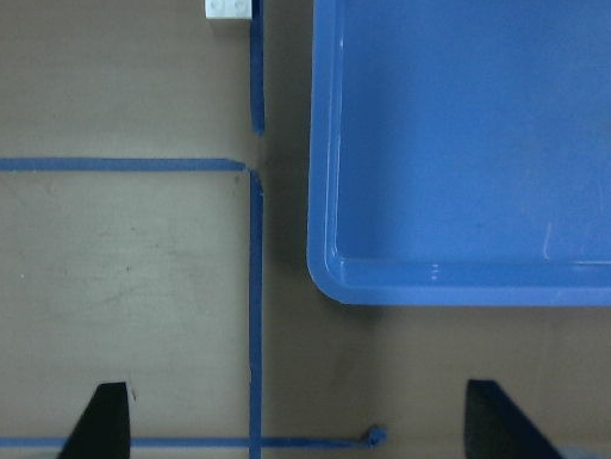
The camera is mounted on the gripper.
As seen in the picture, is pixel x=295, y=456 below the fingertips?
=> yes
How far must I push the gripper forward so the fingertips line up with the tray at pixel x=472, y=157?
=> 27.1 cm
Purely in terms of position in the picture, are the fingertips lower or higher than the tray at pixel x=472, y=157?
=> lower
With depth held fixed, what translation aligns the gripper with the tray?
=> 15.0 cm right and 5.1 cm up
